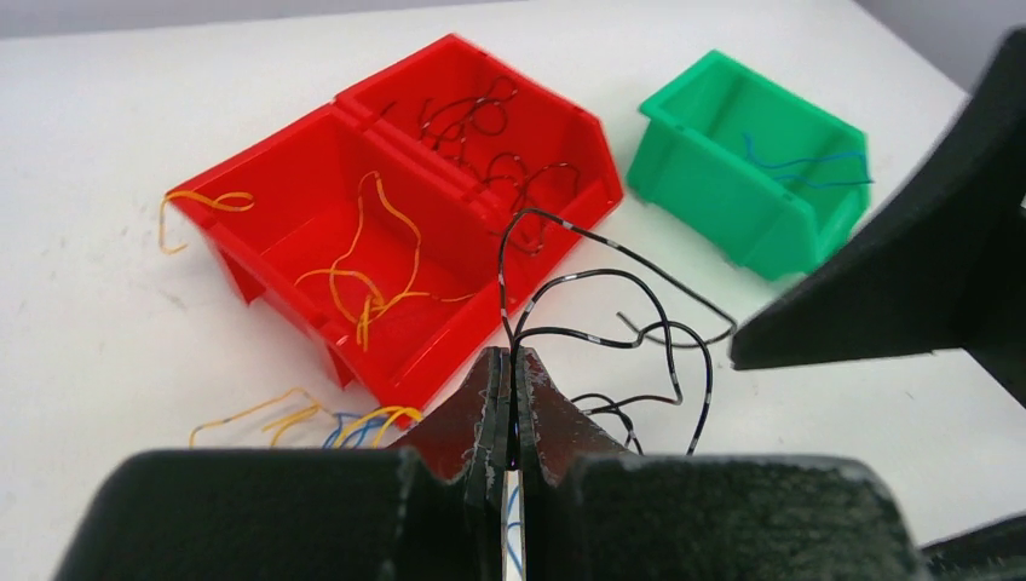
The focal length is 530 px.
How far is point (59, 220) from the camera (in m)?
0.359
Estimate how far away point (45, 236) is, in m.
0.352
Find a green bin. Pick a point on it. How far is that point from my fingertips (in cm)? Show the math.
Where the fingertips would meet: at (514, 361), depth ~ 14.9 cm
Green bin: at (736, 164), depth ~ 36.4 cm
Forward = object depth - fingertip depth = 36.4 - 14.9 = 21.5 cm
Right of the fingertips ~ 15.2 cm
Down from the fingertips ~ -11.0 cm
Straight-line distance = sqrt(forward**2 + right**2 + down**2) = sqrt(21.5**2 + 15.2**2 + (-11.0)**2) = 28.5 cm
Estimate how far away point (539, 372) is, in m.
0.119
